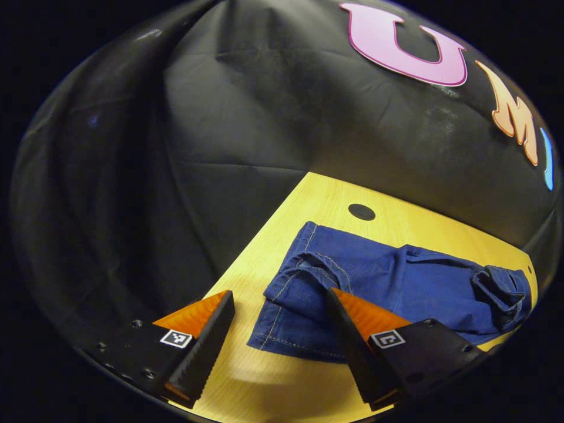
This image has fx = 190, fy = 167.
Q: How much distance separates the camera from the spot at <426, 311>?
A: It's about 13.2 centimetres away.
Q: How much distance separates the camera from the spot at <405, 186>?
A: It's about 37.5 centimetres away.
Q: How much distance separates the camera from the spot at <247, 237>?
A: It's about 52.1 centimetres away.
